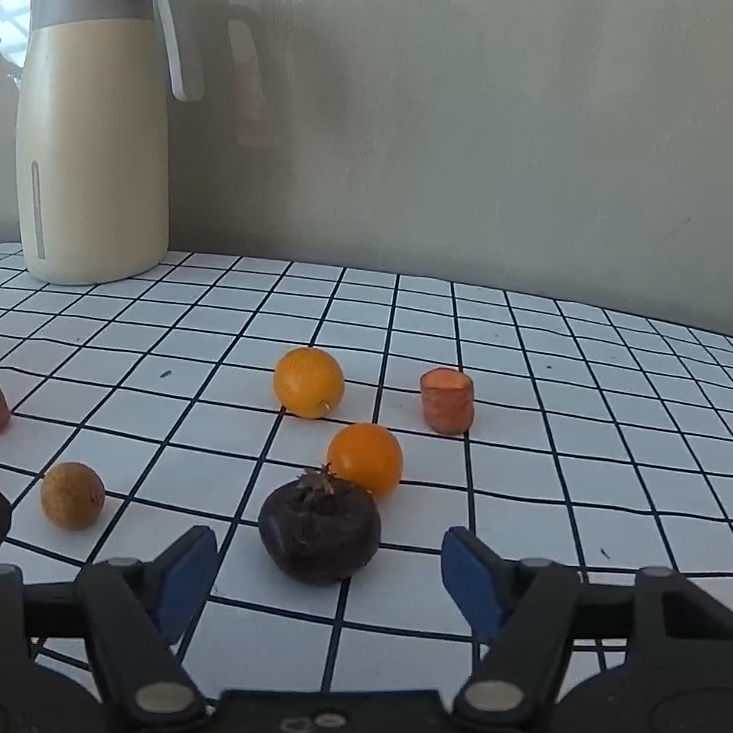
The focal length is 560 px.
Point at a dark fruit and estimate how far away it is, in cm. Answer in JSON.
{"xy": [319, 532], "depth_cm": 18.3}
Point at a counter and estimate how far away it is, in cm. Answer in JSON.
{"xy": [608, 436], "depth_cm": 28.4}
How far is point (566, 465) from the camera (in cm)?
26.0
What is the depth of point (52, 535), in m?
0.20
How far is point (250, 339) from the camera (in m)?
0.35
